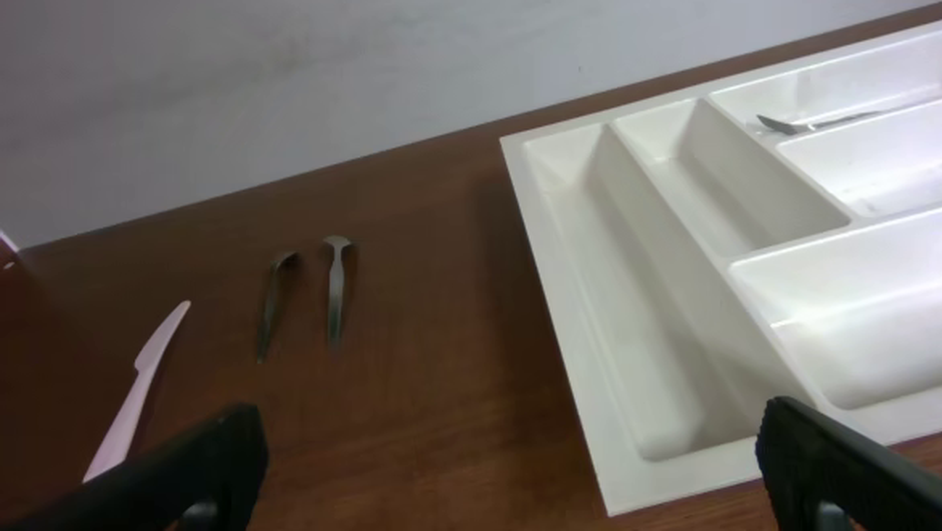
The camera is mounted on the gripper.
Input: If I pad the canvas so the pale pink knife seen at (113, 451) ends up centred, which side needs the extra padding, right or left?
Options: right | left
Output: left
Input: Sweeping a sheet leftward across the whole view, which ends up covered first: the pale pink knife seen at (113, 451) or the metal utensil seen at (333, 240)?
Options: the pale pink knife | the metal utensil
Output: the metal utensil
Input: Looking through the wrist camera, on which side of the gripper would you find the metal utensil seen at (333, 240): left or right?
Options: left | right
Output: left
